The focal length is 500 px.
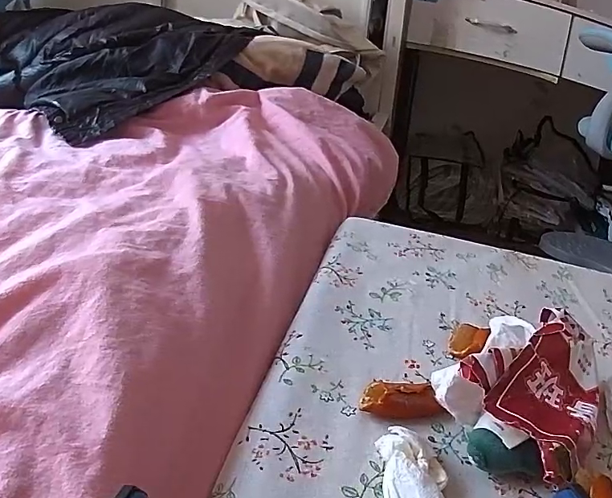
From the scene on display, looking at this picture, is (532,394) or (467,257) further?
(467,257)

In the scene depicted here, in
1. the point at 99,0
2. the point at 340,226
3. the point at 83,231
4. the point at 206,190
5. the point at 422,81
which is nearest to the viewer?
the point at 83,231

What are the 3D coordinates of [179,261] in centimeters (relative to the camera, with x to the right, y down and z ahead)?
(-9.2, 0.7, 35.6)

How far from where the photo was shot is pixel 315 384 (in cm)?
31.9

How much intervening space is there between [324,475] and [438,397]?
8.4 centimetres

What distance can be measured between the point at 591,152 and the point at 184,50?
153.5 centimetres

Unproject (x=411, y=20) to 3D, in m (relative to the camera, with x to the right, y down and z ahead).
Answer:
(0.255, -0.607, 1.180)

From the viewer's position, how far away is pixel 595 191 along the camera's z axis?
1545mm

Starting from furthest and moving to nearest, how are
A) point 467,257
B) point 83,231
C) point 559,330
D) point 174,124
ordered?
point 174,124
point 467,257
point 83,231
point 559,330

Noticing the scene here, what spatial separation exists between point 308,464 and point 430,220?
1399 millimetres

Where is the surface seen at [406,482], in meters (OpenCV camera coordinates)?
(0.052, 0.119, 0.232)

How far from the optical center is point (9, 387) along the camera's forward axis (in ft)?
0.73

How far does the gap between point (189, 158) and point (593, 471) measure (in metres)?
0.48

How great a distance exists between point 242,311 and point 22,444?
189mm

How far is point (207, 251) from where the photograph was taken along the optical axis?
14.79 inches

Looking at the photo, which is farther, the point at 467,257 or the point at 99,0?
the point at 99,0

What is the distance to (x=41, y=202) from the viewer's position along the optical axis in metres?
0.41

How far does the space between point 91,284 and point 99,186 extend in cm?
19.6

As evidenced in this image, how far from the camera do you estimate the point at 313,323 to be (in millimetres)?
377

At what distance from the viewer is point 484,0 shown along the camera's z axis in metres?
1.10

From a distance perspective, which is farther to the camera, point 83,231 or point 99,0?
point 99,0

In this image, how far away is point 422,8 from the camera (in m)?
1.16

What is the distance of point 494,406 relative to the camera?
0.842 ft
